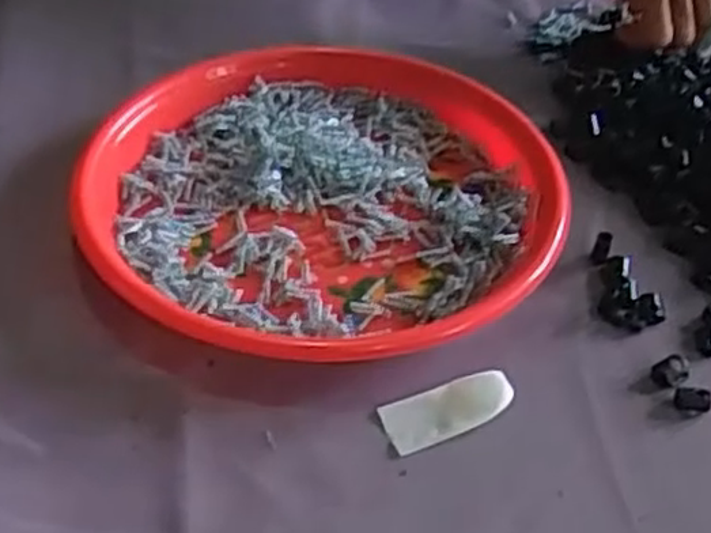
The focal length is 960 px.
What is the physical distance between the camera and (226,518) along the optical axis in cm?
36.9

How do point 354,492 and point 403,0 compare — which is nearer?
point 354,492

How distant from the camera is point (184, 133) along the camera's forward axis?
1.757 ft

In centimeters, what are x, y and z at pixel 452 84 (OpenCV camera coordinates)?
(5.5, -10.3, 54.5)

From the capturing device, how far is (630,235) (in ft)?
1.594

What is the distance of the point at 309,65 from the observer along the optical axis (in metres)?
0.563

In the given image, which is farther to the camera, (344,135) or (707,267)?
(344,135)

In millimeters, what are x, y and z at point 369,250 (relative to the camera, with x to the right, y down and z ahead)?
(7, -8, 472)

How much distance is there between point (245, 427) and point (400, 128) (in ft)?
0.699

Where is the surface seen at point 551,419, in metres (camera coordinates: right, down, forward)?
(0.082, 0.064, 0.402)

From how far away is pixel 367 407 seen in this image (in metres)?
0.410

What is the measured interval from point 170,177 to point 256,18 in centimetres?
20.8

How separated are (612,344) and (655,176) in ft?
0.387

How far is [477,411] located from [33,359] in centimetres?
19.7

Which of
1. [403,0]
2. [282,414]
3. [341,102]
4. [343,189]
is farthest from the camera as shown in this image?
[403,0]

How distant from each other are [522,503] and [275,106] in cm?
27.7

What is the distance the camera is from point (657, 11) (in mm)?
565

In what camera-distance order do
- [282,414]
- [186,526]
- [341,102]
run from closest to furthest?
[186,526], [282,414], [341,102]

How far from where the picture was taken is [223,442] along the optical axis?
1.290ft

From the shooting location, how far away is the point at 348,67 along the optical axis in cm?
56.3

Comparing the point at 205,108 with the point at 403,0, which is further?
the point at 403,0

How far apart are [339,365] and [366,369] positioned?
12mm

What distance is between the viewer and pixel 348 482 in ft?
1.271
